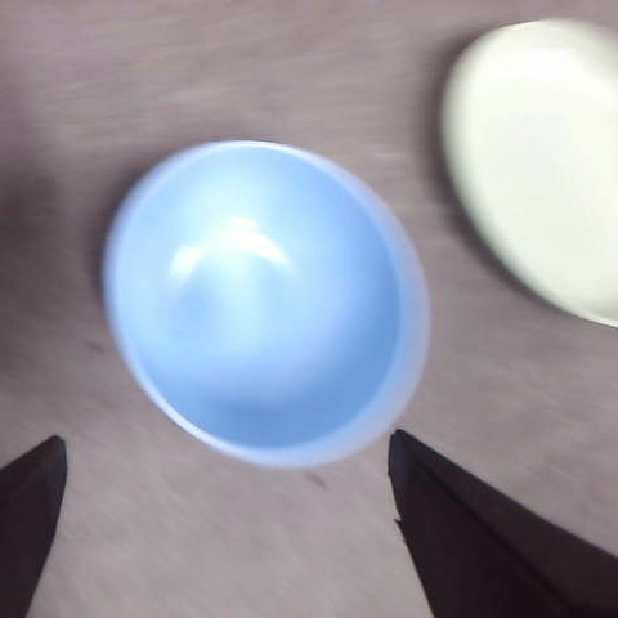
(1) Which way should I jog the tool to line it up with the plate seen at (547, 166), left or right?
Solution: right
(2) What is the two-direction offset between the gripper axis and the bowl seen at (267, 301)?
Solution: 1.8 centimetres right and 2.7 centimetres down
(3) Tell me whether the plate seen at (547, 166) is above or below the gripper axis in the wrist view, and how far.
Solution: 2.6 centimetres up
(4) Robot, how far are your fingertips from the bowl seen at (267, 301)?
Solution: ~17.1 centimetres
